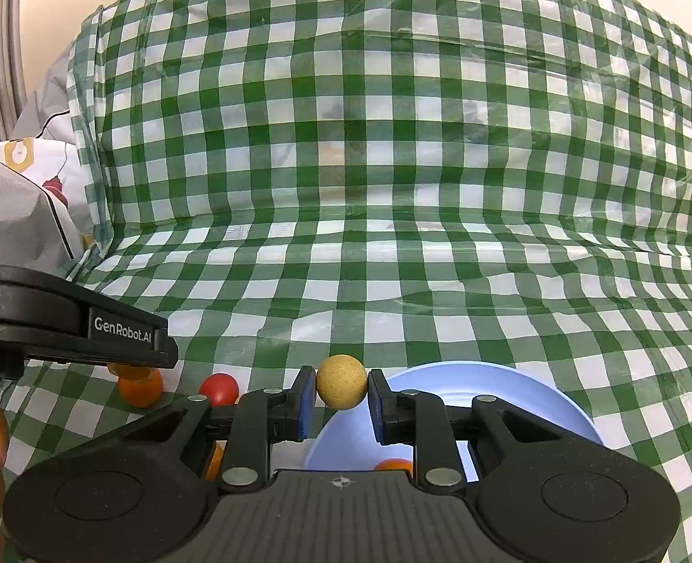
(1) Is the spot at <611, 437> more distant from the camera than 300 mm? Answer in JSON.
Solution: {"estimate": false}
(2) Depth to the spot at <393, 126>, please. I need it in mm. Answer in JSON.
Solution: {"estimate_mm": 380}
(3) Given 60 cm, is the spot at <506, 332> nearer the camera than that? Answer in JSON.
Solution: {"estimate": true}
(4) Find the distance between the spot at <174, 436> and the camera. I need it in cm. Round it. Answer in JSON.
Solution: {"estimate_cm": 7}
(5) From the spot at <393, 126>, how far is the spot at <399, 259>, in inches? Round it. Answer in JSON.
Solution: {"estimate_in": 6}
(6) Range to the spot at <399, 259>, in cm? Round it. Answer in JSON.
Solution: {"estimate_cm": 35}
